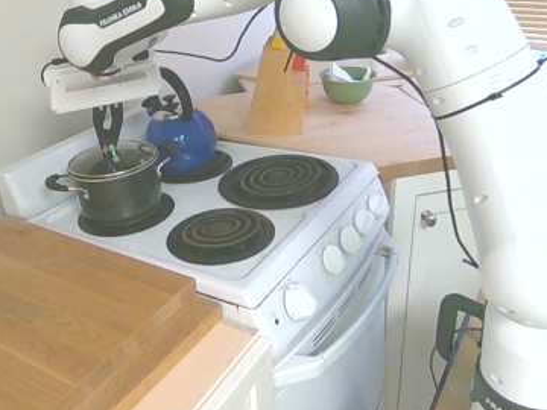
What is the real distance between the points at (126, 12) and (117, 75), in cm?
27.4
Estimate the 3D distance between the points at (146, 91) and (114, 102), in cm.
6.0
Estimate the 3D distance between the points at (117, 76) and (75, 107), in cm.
9.0
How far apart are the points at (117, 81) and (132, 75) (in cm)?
2.9
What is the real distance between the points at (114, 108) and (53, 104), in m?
0.111
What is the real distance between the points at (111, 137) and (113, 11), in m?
0.363
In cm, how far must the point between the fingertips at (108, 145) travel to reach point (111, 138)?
2.2
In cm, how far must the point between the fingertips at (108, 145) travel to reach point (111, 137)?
2.5
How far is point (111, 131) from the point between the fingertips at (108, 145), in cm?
3.7
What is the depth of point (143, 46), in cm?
91.7
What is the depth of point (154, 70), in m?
1.064
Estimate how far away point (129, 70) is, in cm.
104.1
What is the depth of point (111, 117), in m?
1.097
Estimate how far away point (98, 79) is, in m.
1.041
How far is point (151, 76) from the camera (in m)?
1.072
